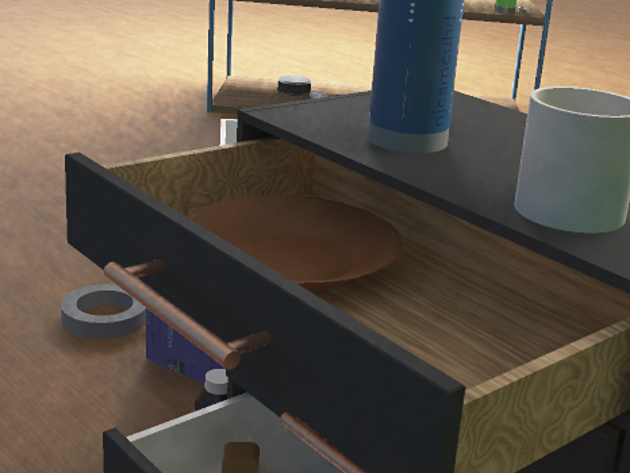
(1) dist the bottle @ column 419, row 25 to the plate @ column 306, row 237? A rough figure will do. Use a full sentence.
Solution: The distance separating the bottle @ column 419, row 25 and the plate @ column 306, row 237 is roughly 19 centimetres.
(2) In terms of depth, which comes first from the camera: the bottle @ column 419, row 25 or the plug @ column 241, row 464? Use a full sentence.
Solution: Of the bottle @ column 419, row 25 and the plug @ column 241, row 464, the lower depth value goes to the bottle.
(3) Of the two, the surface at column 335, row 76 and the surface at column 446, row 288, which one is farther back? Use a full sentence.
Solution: Seen from the camera, of the surface at column 335, row 76 and the surface at column 446, row 288 the further one is the surface at column 335, row 76.
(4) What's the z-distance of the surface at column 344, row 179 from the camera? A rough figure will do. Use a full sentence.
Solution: From the viewpoint of this photo, the surface at column 344, row 179 is 83 centimetres away.
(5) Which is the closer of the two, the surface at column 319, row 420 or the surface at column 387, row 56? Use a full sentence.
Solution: In the comparison between the surface at column 319, row 420 and the surface at column 387, row 56, the closer to the camera is the surface at column 319, row 420.
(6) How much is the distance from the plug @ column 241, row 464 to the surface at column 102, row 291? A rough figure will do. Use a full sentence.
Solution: The plug @ column 241, row 464 and the surface at column 102, row 291 sit about 57 centimetres from each other.
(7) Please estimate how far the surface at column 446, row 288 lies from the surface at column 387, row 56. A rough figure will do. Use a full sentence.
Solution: As the crow flies, the surface at column 446, row 288 to the surface at column 387, row 56 is 18 centimetres.
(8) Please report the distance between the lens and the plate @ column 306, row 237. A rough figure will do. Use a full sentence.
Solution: The depth of the plate @ column 306, row 237 is 76 centimetres.
